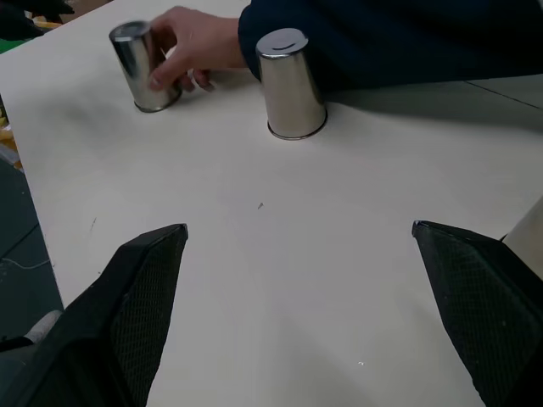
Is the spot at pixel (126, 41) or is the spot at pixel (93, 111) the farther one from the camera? the spot at pixel (93, 111)
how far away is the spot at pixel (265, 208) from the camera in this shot about 27.1 centimeters
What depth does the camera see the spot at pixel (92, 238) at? about 28.8 centimeters
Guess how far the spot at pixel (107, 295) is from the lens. about 6.2 centimeters
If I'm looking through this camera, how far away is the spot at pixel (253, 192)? about 28.3 centimeters
